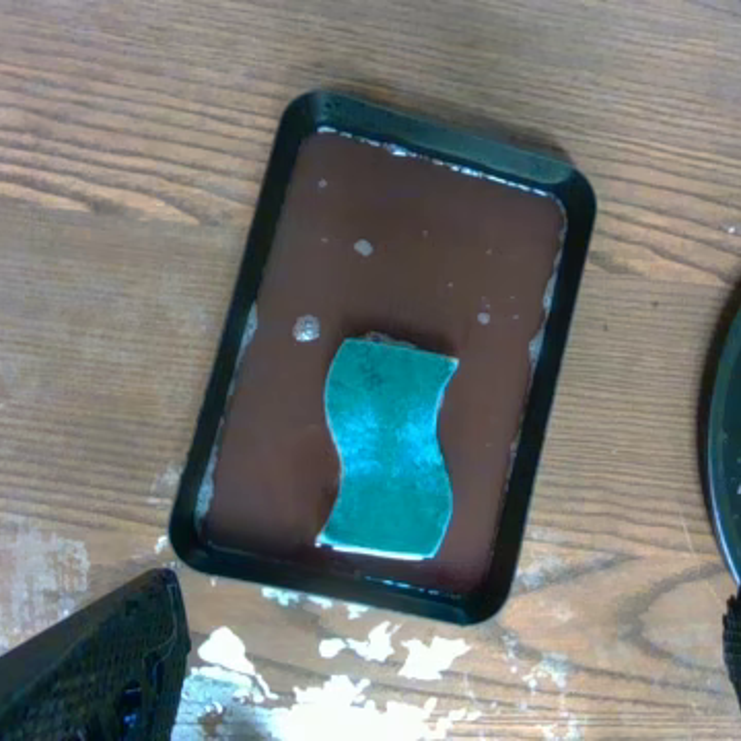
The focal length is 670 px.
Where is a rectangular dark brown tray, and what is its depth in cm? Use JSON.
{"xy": [326, 112], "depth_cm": 39.5}
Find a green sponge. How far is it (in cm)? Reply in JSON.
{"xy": [385, 381], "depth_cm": 37.8}
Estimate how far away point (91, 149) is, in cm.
38.8
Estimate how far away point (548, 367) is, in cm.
40.7
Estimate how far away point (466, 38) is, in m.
0.429
